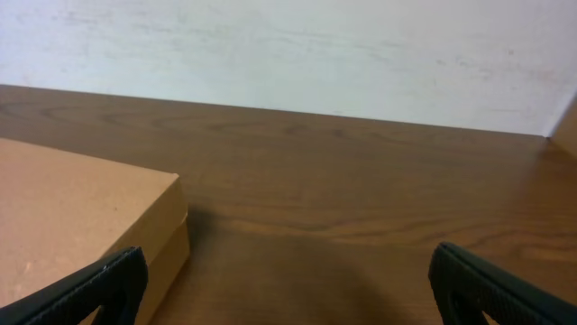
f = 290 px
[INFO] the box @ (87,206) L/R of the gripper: Left
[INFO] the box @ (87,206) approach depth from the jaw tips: 9cm
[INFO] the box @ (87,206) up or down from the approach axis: Down
